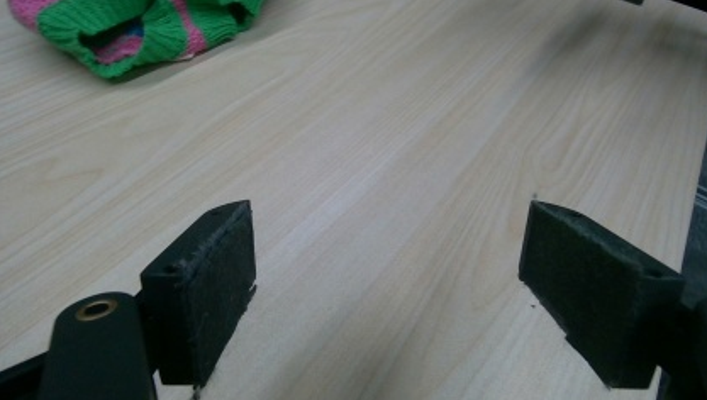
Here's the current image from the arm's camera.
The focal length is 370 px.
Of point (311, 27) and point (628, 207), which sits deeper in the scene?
Point (311, 27)
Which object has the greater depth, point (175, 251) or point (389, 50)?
Point (389, 50)
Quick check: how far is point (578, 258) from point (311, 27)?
23.9 cm
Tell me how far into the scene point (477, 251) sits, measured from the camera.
16.3 cm
